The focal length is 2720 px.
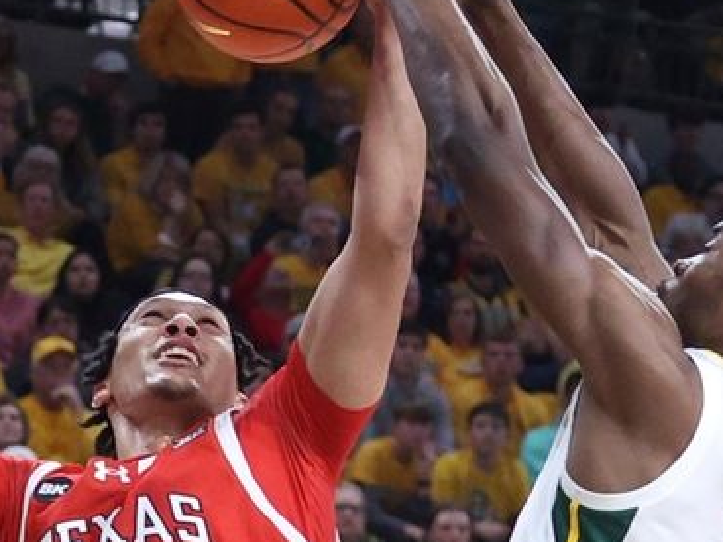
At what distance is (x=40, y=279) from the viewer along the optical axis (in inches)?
447

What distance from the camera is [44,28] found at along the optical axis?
13812 mm

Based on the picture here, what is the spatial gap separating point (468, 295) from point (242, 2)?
759 centimetres

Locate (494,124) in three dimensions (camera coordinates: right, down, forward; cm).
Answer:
(18, -20, 365)

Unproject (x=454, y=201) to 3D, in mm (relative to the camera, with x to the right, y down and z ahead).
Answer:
(449, -336, 13094)

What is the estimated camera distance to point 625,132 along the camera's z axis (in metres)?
14.1

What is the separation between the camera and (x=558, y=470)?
3.67 m

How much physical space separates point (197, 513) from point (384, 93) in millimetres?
735

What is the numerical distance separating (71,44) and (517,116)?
406 inches

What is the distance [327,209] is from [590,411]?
8368mm

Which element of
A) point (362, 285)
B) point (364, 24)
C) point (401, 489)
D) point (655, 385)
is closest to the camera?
point (655, 385)

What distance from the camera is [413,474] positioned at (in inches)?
416

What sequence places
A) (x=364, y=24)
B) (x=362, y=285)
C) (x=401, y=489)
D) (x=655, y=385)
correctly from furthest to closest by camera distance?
1. (x=364, y=24)
2. (x=401, y=489)
3. (x=362, y=285)
4. (x=655, y=385)

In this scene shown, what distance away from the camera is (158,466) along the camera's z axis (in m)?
4.42

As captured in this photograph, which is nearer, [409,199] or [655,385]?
[655,385]

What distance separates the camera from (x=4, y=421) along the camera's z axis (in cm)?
932

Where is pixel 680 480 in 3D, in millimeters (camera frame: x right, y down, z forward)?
(421, 276, 3588)

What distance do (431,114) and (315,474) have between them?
943 mm

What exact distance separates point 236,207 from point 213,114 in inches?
32.9

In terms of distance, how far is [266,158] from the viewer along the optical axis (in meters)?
12.7

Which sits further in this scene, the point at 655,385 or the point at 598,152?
the point at 598,152

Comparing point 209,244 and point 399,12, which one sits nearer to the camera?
point 399,12

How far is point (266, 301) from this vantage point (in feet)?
37.3
